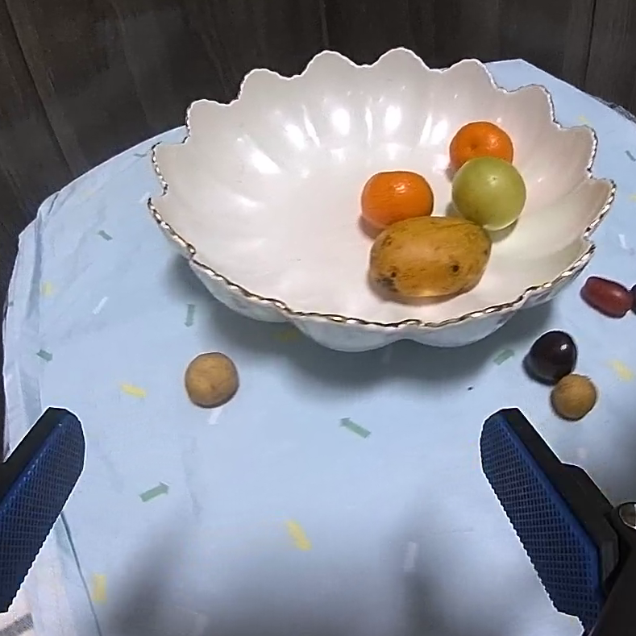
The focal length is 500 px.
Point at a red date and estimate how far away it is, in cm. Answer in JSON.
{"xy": [603, 293], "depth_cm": 24.9}
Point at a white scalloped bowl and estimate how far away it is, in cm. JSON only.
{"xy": [258, 202], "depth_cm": 35.0}
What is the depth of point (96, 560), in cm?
19.1
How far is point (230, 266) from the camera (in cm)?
28.5
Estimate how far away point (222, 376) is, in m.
0.242
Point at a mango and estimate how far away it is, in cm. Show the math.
Pixel: (424, 257)
Endpoints: (430, 216), (430, 297)
Size in the image = 297 − 216 = 81 px
Real size ≈ 4.5 cm
Depth = focal length × real size ÷ size in the image = 500 × 4.5 ÷ 81 = 27.8 cm
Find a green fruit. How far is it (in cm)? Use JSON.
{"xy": [487, 184], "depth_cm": 27.5}
